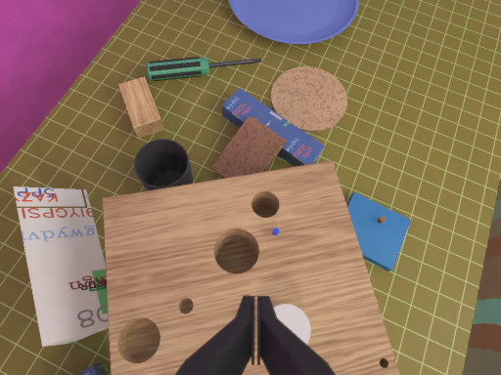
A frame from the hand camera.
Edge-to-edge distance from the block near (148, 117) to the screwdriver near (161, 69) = 0.7 centimetres
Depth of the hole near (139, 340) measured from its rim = 1.9 centimetres
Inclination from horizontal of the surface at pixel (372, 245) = 0°
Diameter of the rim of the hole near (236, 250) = 3.7 centimetres
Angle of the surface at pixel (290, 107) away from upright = 90°
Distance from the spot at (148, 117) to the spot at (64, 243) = 15.4 centimetres
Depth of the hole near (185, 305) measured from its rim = 0.9 centimetres
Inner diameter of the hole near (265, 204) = 2.4 centimetres
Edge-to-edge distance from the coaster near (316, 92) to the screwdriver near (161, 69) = 2.8 centimetres
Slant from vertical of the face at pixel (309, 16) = 90°
